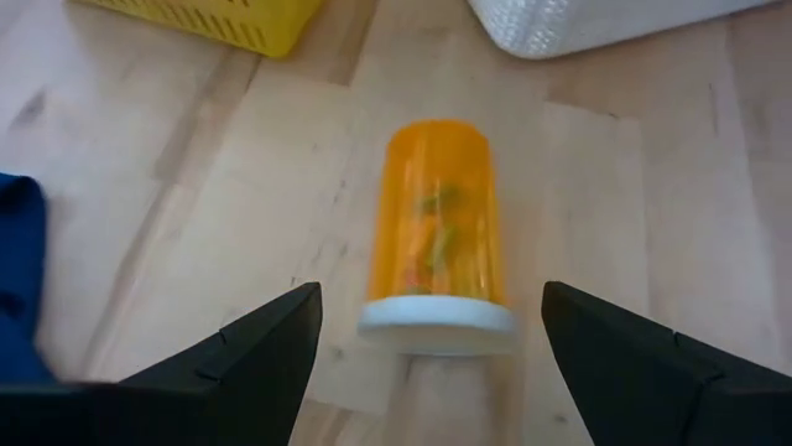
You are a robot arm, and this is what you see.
Which way is the garment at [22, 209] from the fingertips, left or right, and how far? [inches]
Left 5.8 in
I need the approach-axis distance from the fingertips to the garment. [inches]
About 1.6 in
